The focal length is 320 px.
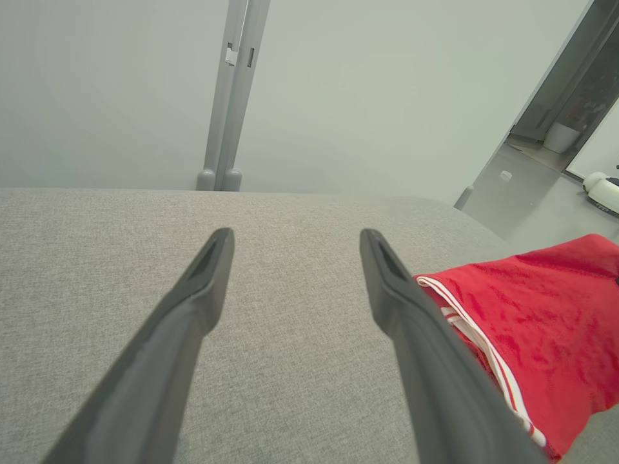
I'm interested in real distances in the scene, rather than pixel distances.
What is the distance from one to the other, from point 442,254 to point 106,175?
611 millimetres

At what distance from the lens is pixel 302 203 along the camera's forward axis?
0.438m

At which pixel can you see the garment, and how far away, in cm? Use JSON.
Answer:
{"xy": [545, 334], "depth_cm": 30.9}

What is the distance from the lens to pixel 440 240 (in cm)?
47.3

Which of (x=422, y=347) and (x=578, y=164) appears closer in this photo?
(x=422, y=347)

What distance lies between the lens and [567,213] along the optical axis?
235.3cm

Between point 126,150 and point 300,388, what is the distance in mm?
566

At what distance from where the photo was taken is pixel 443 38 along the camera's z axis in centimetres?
76.2

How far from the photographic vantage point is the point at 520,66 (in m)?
0.942

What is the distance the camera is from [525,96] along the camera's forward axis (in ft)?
3.415

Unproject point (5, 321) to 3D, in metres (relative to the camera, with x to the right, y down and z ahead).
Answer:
(-0.186, 0.055, 0.175)

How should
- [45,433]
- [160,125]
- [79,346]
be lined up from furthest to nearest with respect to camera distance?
[160,125]
[79,346]
[45,433]

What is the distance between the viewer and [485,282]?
0.332m

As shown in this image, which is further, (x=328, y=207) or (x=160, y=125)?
(x=160, y=125)

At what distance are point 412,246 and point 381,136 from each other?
533 millimetres

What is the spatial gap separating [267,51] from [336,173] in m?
0.372

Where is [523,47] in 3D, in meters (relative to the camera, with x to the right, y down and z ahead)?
(0.614, -0.529, 0.900)

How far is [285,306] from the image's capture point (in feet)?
0.853
